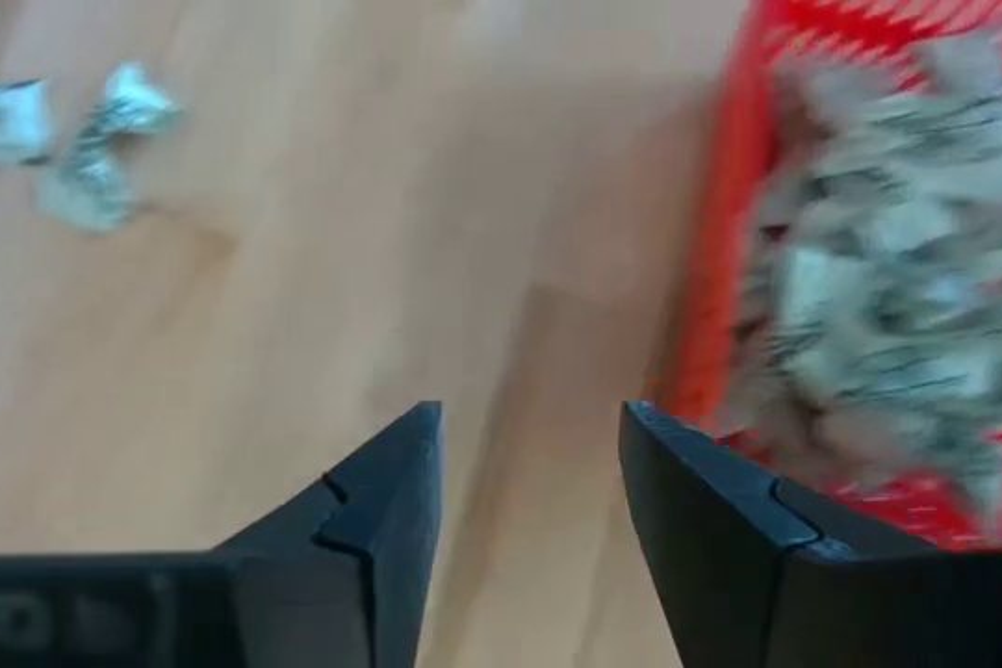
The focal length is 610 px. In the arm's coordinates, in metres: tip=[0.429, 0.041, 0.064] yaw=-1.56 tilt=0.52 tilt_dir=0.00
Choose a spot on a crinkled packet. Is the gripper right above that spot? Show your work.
Crinkled packet: at (86, 193)
Going straight down, the gripper lands at: (523, 433)
Gap right in the picture ≈ -0.127 m
Gap up in the picture ≈ 0.067 m
Picture right, in the arm's axes = (cos(yaw), sin(yaw)) = (cos(-1.56), sin(-1.56)) = (0.011, -1.000)
Picture up, in the arm's axes = (-sin(yaw), cos(yaw)) = (1.000, 0.011)
Move = gap right × picture right + gap up × picture up = -0.127 × (0.011, -1.000) + 0.067 × (1.000, 0.011) = (0.066, 0.128) m
New position = tip + move = (0.429, 0.041) + (0.066, 0.128) = (0.495, 0.169) m
Distance to move = √(0.066² + 0.128²) = 0.144 m
Lined up (within 0.02 m)? 0.144 ≥ 0.02, so no
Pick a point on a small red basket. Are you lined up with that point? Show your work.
Small red basket: at (865, 30)
Going straight down, the gripper lands at: (523, 433)
Gap right in the picture ≈ 0.096 m
Gap up in the picture ≈ 0.112 m
Picture right, in the arm's axes = (cos(yaw), sin(yaw)) = (cos(-1.56), sin(-1.56)) = (0.011, -1.000)
Picture up, in the arm's axes = (-sin(yaw), cos(yaw)) = (1.000, 0.011)
Move = gap right × picture right + gap up × picture up = 0.096 × (0.011, -1.000) + 0.112 × (1.000, 0.011) = (0.113, -0.095) m
New position = tip + move = (0.429, 0.041) + (0.113, -0.095) = (0.542, -0.054) m
Distance to move = √(0.113² + (-0.095)²) = 0.148 m
Lined up (within 0.02 m)? 0.148 ≥ 0.02, so no
